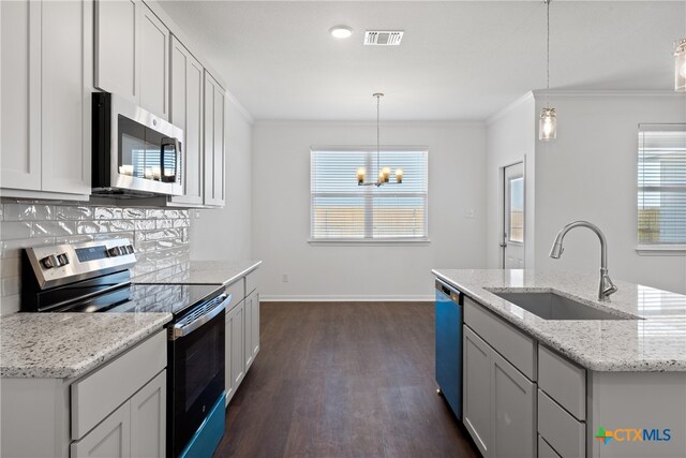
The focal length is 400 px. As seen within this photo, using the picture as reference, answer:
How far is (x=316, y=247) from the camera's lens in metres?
6.10

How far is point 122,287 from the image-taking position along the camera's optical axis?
2182mm

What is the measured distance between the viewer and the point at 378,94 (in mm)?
4684

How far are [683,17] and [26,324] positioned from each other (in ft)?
14.2

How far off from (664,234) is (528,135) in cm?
200

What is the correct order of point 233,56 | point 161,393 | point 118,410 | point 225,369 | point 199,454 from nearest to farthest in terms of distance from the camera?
point 118,410
point 161,393
point 199,454
point 225,369
point 233,56

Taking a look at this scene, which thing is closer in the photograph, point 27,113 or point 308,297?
point 27,113

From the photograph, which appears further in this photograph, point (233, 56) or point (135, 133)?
point (233, 56)

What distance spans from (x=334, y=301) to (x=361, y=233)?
111 cm

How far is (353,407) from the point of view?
273cm

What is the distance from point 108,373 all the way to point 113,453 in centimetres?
25

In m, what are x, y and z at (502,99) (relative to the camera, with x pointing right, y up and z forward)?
(1.95, 1.59, 4.92)

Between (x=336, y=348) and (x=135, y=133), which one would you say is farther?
(x=336, y=348)

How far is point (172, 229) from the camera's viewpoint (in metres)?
3.17

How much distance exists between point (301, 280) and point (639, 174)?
15.0ft

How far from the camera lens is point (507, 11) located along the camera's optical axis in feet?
9.16

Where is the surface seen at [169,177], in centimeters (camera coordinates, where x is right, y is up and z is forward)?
(-92, 27, 214)

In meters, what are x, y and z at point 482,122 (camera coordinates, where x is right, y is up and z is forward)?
(2.13, 1.61, 6.10)

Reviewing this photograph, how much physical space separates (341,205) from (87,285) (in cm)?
445

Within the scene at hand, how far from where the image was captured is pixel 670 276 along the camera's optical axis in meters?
4.75

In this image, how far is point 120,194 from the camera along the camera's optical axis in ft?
6.79

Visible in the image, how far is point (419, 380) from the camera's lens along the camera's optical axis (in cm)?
318

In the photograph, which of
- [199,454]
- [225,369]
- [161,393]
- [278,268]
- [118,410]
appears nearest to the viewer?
[118,410]
